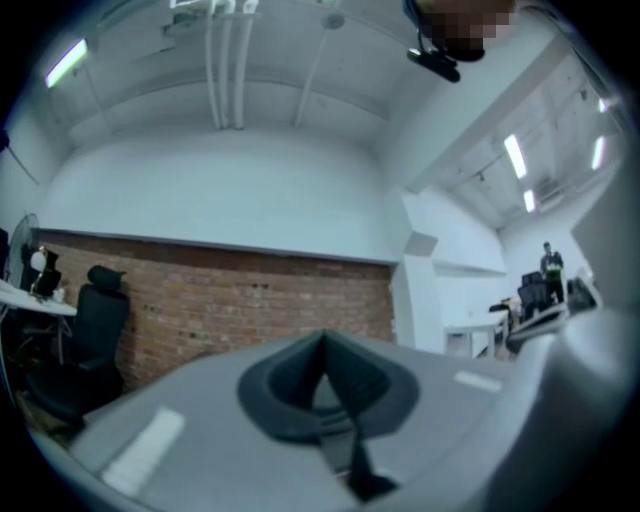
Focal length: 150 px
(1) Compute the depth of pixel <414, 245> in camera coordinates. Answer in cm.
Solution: Pixel <414, 245> is at a depth of 118.0 centimeters.
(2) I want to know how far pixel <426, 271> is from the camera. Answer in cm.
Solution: Pixel <426, 271> appears at a camera distance of 121.4 centimeters.
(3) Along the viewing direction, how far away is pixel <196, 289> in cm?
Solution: Pixel <196, 289> lies at roughly 79.6 centimeters from the camera.
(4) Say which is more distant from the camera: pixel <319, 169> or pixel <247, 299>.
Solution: Comparing pixel <247, 299> and pixel <319, 169>, the more distant object is pixel <319, 169>.
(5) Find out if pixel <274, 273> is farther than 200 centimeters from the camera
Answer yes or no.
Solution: no
